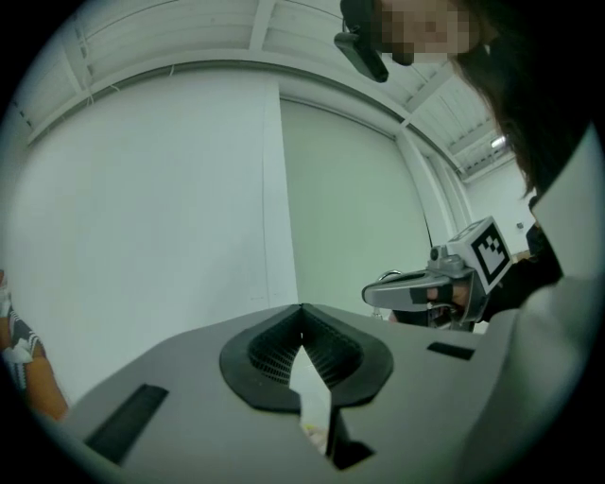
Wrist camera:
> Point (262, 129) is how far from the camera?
58.2 cm
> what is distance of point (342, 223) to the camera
78.5 cm
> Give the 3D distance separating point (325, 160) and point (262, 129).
45.5 cm
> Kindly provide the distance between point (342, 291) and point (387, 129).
186.2 cm
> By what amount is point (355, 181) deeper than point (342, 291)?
23.2 cm
